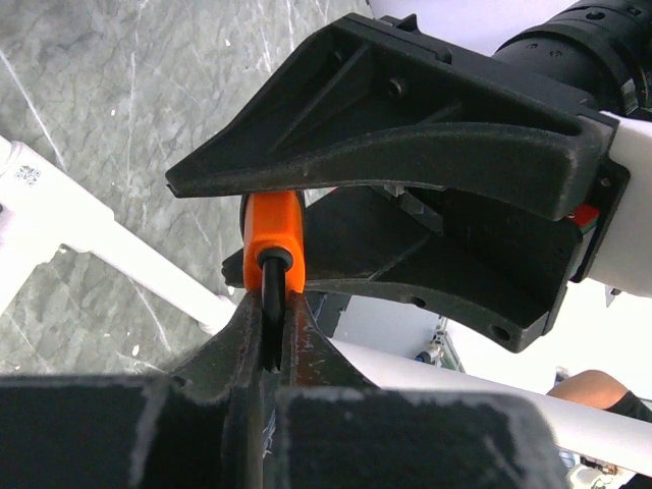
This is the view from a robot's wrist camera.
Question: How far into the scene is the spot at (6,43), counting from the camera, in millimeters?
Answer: 235 millimeters

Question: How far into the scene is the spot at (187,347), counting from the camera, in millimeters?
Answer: 364 millimeters

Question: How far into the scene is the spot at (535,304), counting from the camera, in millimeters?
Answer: 154 millimeters

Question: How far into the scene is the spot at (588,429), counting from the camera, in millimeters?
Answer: 227 millimeters

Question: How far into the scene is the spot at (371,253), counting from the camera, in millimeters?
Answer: 179 millimeters

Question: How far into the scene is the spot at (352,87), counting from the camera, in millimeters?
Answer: 142 millimeters

